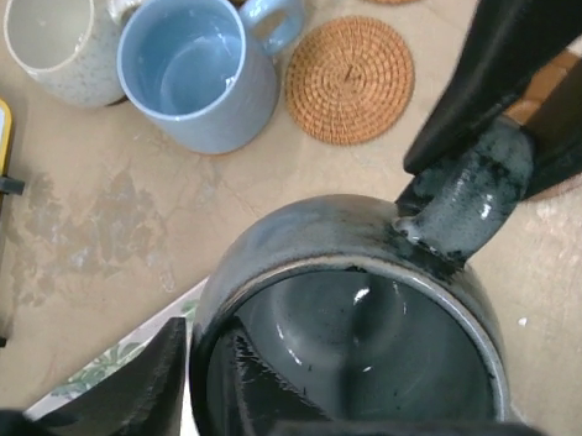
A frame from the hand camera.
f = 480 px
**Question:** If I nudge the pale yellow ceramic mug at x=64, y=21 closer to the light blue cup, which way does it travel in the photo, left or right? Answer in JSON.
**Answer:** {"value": "right"}

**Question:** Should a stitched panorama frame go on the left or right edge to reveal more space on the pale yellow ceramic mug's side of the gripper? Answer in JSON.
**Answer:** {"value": "left"}

